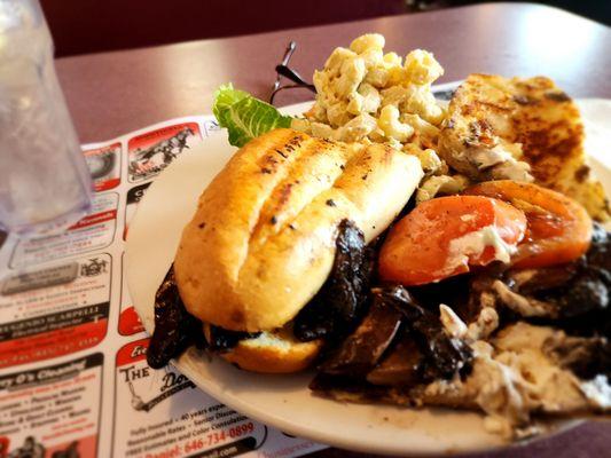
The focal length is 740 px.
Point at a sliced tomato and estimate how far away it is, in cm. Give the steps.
Pixel: (449, 238)
Edges: (380, 261), (524, 215)
Span in the image = √((524 - 380)² + (261 - 215)²) = 151 px
True span ≈ 7.2 cm
Distance = focal length · true span / span in the image = 740 · 7.2 / 151 = 35.3 cm
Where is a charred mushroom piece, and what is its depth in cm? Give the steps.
Pixel: (339, 290)
Edges: (318, 338), (362, 234)
Span in the image = √((362 - 318)² + (338 - 234)²) = 113 px
True span ≈ 5.2 cm
Distance = focal length · true span / span in the image = 740 · 5.2 / 113 = 34.1 cm
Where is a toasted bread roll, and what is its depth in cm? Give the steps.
Pixel: (282, 223)
Edges: (183, 301), (385, 145)
Span in the image = √((385 - 183)² + (301 - 145)²) = 255 px
True span ≈ 11.6 cm
Distance = focal length · true span / span in the image = 740 · 11.6 / 255 = 33.7 cm
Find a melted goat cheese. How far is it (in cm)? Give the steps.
Pixel: (477, 247)
Edges: (448, 255), (515, 246)
Span in the image = √((515 - 448)² + (255 - 246)²) = 68 px
True span ≈ 3.1 cm
Distance = focal length · true span / span in the image = 740 · 3.1 / 68 = 33.7 cm
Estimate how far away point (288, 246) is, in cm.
32.9
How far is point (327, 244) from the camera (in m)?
0.339
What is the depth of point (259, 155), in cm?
36.6
